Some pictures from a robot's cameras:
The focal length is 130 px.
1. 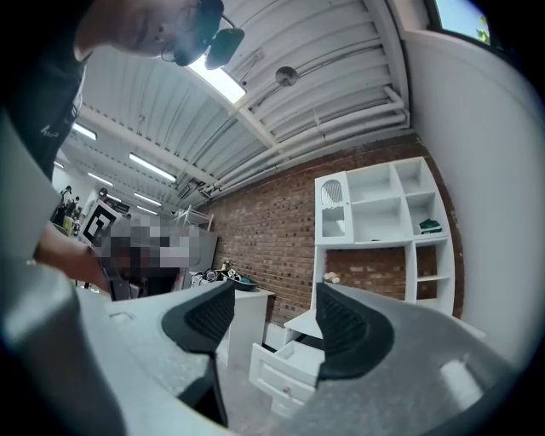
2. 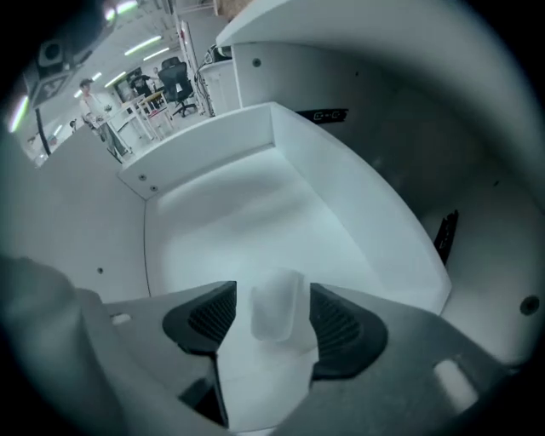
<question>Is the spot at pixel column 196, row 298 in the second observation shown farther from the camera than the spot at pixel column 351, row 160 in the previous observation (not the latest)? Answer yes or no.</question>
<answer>no</answer>
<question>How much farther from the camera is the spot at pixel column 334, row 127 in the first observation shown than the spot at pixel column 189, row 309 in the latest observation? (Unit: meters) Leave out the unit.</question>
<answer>1.21</answer>
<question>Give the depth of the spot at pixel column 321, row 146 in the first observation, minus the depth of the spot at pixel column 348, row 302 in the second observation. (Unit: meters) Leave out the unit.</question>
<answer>1.55</answer>
